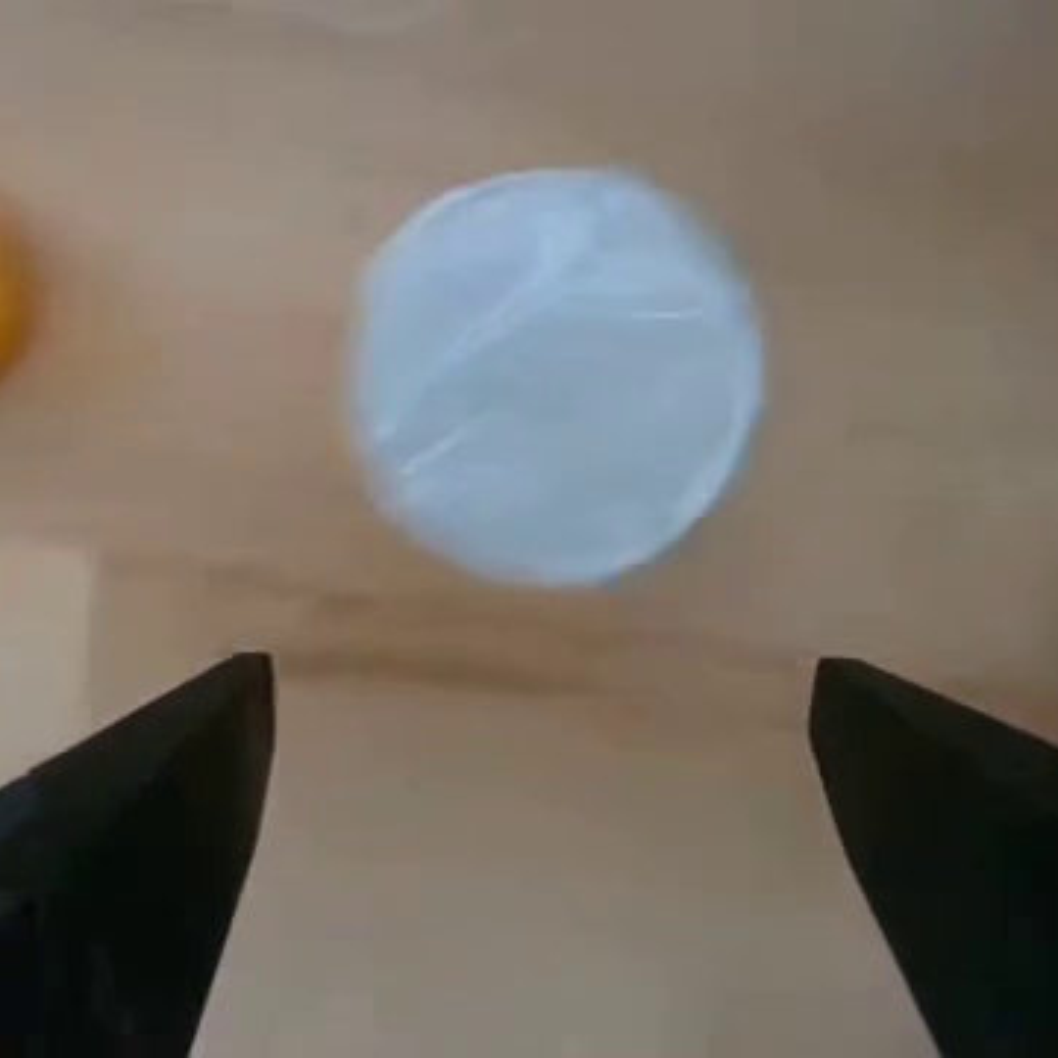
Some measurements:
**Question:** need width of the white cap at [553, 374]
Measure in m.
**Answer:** Around 0.044 metres

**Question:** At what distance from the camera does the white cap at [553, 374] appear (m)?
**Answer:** Around 0.101 metres

